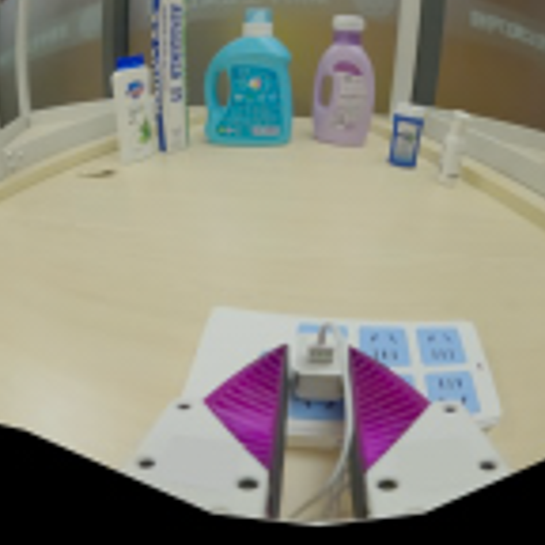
**Question:** How much distance separates the camera from pixel (172, 115)?
(a) 1.082 meters (b) 0.572 meters
**Answer:** b

**Question:** Depth estimate for pixel (323, 437), please.
(a) 0.096 meters (b) 0.171 meters (c) 0.054 meters
**Answer:** b

**Question:** Say how far pixel (172, 115) is from pixel (183, 304).
(a) 0.317 meters (b) 0.445 meters
**Answer:** b

**Question:** what depth is pixel (448, 141) at
(a) 0.451 meters (b) 0.268 meters (c) 1.279 meters (d) 0.759 meters
**Answer:** a

